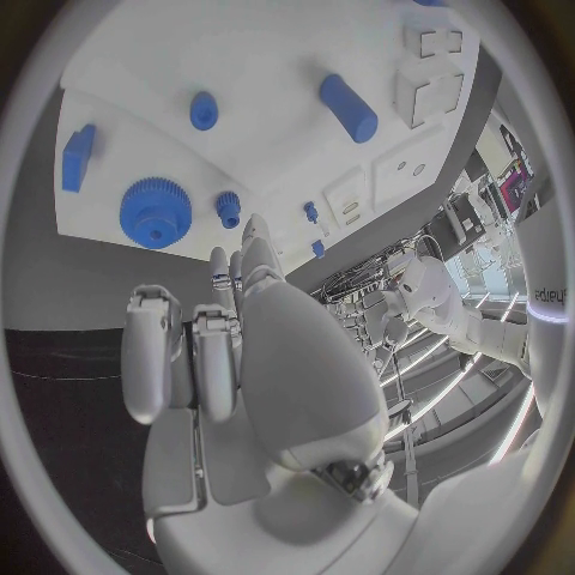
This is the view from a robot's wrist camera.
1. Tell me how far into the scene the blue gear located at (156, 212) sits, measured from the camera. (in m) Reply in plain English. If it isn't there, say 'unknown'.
In camera coordinates, the blue gear located at (156, 212) has a depth of 0.093m.
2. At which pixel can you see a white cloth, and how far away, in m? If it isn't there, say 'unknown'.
unknown
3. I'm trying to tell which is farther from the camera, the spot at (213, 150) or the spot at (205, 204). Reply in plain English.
Of the spot at (213, 150) and the spot at (205, 204), the more distant from the viewpoint is the spot at (205, 204).
